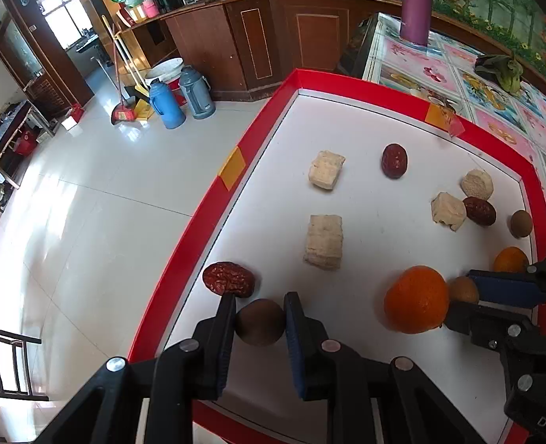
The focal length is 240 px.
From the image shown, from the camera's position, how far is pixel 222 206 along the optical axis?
0.148m

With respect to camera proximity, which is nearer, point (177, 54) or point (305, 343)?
point (305, 343)

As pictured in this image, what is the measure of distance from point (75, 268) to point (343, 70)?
151.1cm

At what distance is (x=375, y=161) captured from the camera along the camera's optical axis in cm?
16.5

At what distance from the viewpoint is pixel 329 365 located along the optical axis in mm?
69

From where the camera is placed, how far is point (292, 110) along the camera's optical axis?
0.200m

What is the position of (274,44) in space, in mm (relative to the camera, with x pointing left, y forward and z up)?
(-27, 1153, 1049)

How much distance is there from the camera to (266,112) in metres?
0.168

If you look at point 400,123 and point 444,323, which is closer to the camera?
point 444,323

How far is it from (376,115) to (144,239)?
112.9cm

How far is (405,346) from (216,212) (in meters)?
0.135

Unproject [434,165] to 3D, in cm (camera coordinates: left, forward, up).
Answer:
(-13.0, 16.0, 4.7)

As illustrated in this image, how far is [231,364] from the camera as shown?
0.369ft

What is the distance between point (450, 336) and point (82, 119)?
3242 millimetres

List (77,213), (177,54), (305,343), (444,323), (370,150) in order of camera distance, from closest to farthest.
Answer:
(305,343), (444,323), (370,150), (77,213), (177,54)

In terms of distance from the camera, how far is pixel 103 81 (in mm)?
2519

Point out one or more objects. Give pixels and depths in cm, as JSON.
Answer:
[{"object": "brown round fruit", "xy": [260, 322], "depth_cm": 10.1}, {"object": "red date", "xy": [228, 278], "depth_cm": 12.3}]

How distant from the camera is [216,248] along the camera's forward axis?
0.147m
